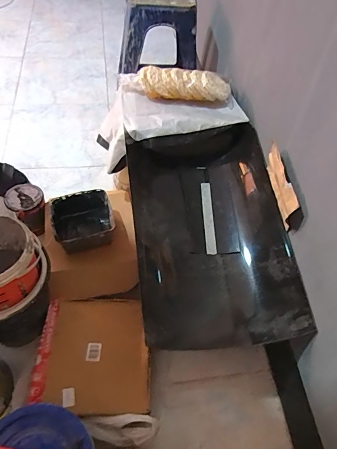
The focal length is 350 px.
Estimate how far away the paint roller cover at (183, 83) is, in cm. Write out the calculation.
Opposite edges: (136, 80), (231, 89)
Physical span ≈ 28.1 cm
Span in the image = √((231 − 136)² + (89 − 80)²) = 95 px
Distance = focal length × physical span / span in the image = 350 × 28.1 / 95 = 103.5 cm
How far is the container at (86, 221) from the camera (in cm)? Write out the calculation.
Opposite edges: (51, 227), (112, 213)
Physical span ≈ 17.8 cm
Span in the image = √((112 − 51)² + (227 − 213)²) = 63 px
Distance = focal length × physical span / span in the image = 350 × 17.8 / 63 = 98.9 cm
